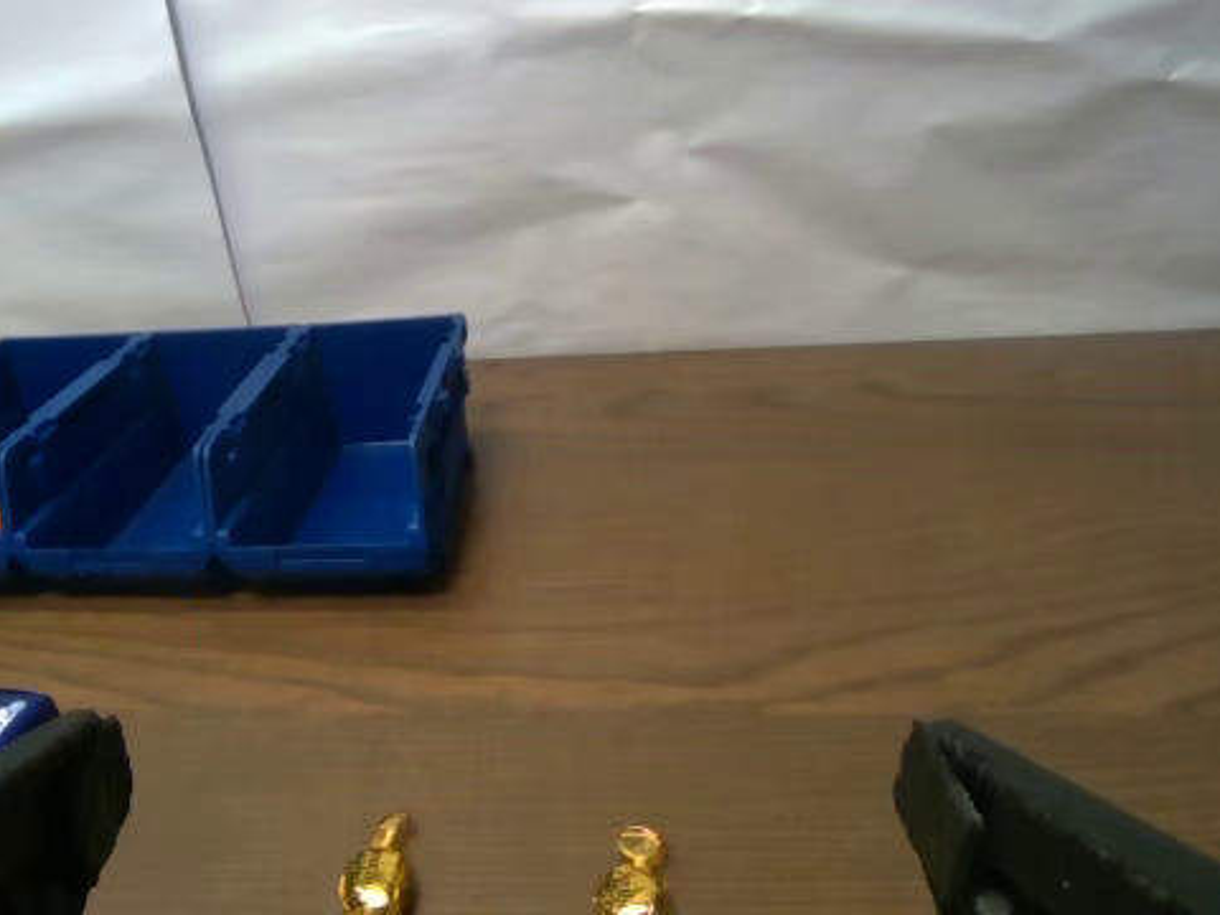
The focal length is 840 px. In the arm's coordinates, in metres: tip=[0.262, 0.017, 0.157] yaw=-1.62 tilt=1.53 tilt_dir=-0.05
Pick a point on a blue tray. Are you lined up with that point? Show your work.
Blue tray: pixel (247, 453)
Where the gripper would land if lowered straight down: below the image
Gap right in the image ≈ -0.145 m
Gap up in the image ≈ 0.271 m
Image right, in the arm's axes = (cos(yaw), sin(yaw)) = (cos(-1.62), sin(-1.62)) = (-0.049, -0.999)
Image up, in the arm's axes = (-sin(yaw), cos(yaw)) = (0.999, -0.049)
Move = gap right · image right + gap up · image up = -0.145 · (-0.049, -0.999) + 0.271 · (0.999, -0.049) = (0.278, 0.132) m
Goal = tip + move = (0.262, 0.017) + (0.278, 0.132) = (0.540, 0.149) m
Distance to move = √(0.278² + 0.132²) = 0.308 m
Lined up (within 0.02 m)? 0.308 ≥ 0.02, so no
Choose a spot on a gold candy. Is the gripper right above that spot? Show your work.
Gold candy: pixel (377, 880)
Where the gripper would land if lowered straight down: below the image
Gap right in the image ≈ -0.060 m
Gap up in the image ≈ 0.082 m
Image right, in the arm's axes = (cos(yaw), sin(yaw)) = (cos(-1.62), sin(-1.62)) = (-0.049, -0.999)
Image up, in the arm's axes = (-sin(yaw), cos(yaw)) = (0.999, -0.049)
Move = gap right · image right + gap up · image up = -0.060 · (-0.049, -0.999) + 0.082 · (0.999, -0.049) = (0.085, 0.056) m
Goal = tip + move = (0.262, 0.017) + (0.085, 0.056) = (0.347, 0.073) m
Distance to move = √(0.085² + 0.056²) = 0.102 m
Lined up (within 0.02 m)? 0.102 ≥ 0.02, so no
